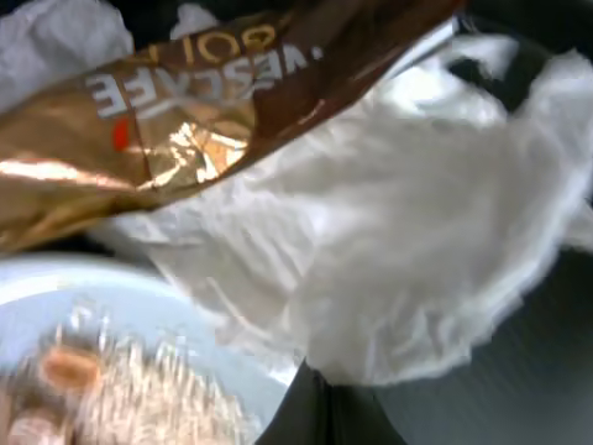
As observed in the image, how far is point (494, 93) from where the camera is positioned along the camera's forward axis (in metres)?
0.13

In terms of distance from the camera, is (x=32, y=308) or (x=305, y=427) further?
(x=32, y=308)

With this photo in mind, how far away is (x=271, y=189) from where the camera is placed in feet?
0.44

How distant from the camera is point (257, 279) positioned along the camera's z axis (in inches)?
5.31

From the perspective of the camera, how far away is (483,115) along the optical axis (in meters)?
0.13

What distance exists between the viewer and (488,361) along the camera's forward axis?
14.5cm

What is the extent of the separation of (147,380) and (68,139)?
0.09 metres

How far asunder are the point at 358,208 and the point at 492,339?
7.2cm

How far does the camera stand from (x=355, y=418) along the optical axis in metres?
0.06

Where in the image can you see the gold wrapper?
(173, 119)

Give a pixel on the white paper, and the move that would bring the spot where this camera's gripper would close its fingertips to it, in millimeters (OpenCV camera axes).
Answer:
(433,247), offset (37, -26, 35)

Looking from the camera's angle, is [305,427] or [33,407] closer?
[305,427]

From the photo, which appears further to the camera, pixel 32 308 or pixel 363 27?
pixel 32 308

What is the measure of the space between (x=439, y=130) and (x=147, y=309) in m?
0.12

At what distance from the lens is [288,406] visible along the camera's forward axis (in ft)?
0.21

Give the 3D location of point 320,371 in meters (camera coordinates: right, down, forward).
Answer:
(0.005, 0.029, 0.078)

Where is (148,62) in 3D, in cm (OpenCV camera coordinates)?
(-4.4, -4.8, 12.4)

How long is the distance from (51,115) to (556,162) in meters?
0.16

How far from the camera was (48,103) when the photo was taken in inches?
4.89
